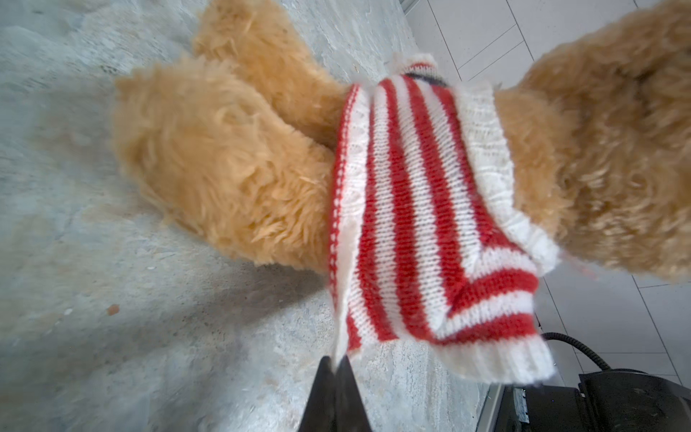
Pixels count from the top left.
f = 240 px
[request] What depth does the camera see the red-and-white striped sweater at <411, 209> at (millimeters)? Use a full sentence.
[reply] Looking through the camera, the red-and-white striped sweater at <411, 209> is about 81 mm away.
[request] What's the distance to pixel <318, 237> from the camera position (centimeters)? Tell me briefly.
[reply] In camera coordinates, pixel <318, 237> has a depth of 8.7 cm.
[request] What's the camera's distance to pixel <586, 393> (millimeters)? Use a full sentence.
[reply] Relative to the camera, pixel <586, 393> sits at a depth of 274 mm.
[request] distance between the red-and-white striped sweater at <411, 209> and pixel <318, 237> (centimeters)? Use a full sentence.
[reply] The segment joining the red-and-white striped sweater at <411, 209> and pixel <318, 237> has a length of 3.4 cm.
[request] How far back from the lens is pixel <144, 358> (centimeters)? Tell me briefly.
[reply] The z-distance from the camera to pixel <144, 358> is 9.6 cm.
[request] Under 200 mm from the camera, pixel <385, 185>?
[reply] yes
